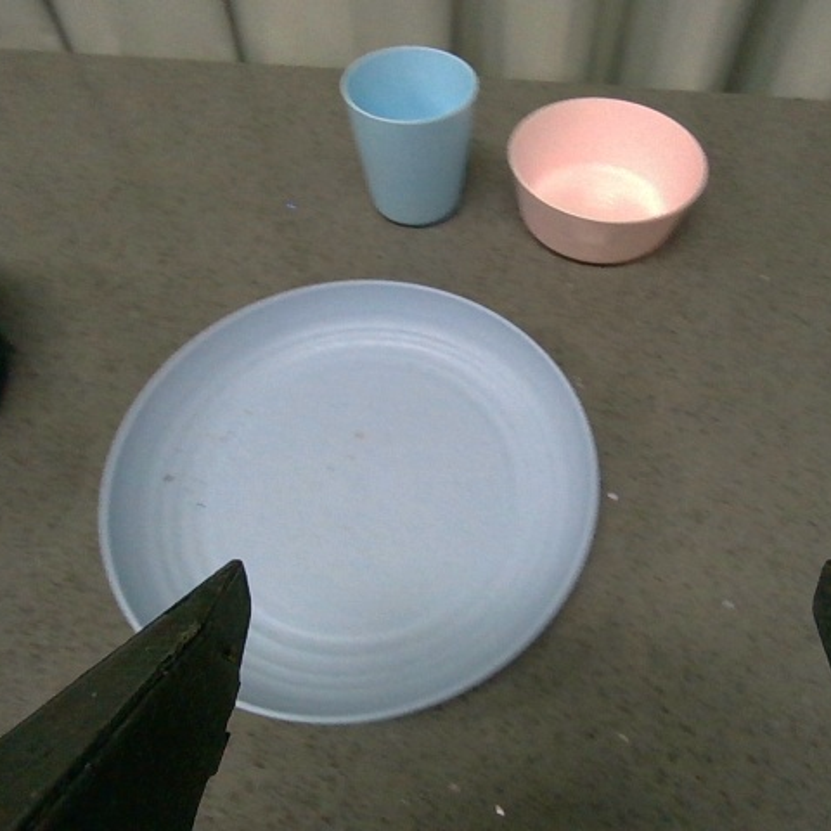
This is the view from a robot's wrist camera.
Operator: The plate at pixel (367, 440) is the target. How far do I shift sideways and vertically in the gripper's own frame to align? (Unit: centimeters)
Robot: The in-plane displacement from the gripper axis to the plate at pixel (367, 440) amounts to 5.4 cm left and 11.0 cm down.
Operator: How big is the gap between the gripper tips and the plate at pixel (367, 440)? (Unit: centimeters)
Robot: The plate at pixel (367, 440) lies roughly 25.0 cm from the fingertips.
